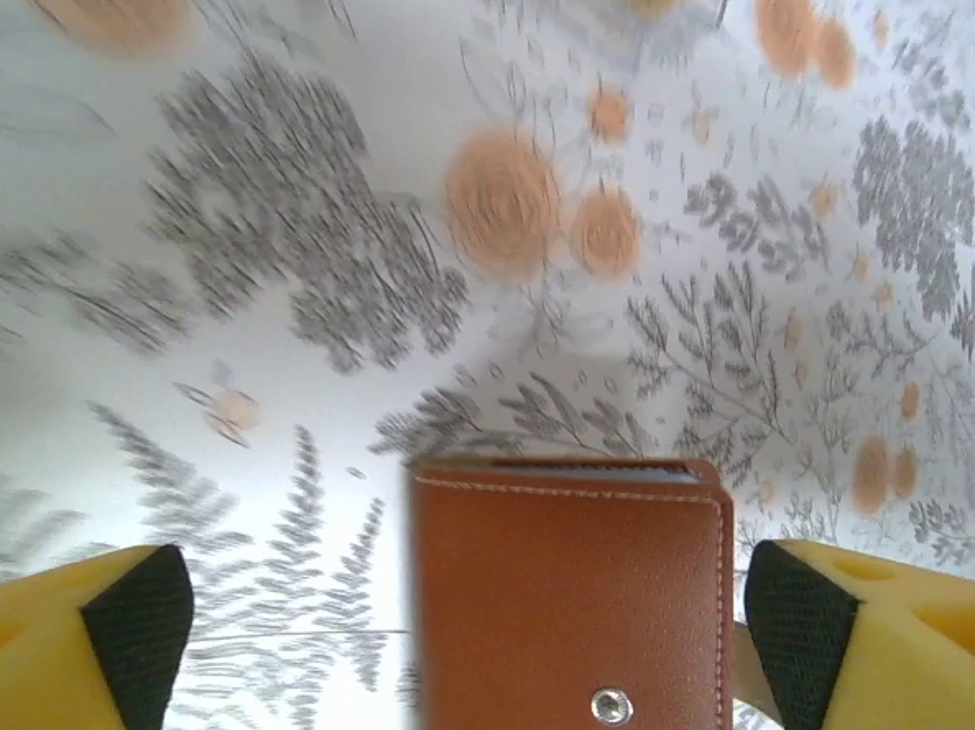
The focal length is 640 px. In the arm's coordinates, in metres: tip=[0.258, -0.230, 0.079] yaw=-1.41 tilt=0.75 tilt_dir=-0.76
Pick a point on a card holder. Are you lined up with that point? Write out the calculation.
Card holder: pixel (574, 577)
Spot straight below the gripper: (292, 483)
Error right in the picture ≈ 0.050 m
Error up in the picture ≈ -0.022 m
Picture right, in the arm's axes = (cos(yaw), sin(yaw)) = (cos(-1.41), sin(-1.41)) = (0.160, -0.987)
Picture up, in the arm's axes = (-sin(yaw), cos(yaw)) = (0.987, 0.160)
Move = error right × picture right + error up × picture up = 0.050 × (0.160, -0.987) + (-0.022) × (0.987, 0.160) = (-0.014, -0.053) m
Goal = tip + move = (0.258, -0.230) + (-0.014, -0.053) = (0.244, -0.283) m
Length of the move = √((-0.014)² + (-0.053)²) = 0.055 m
Lined up (within 0.02 m)? 0.055 ≥ 0.02, so no
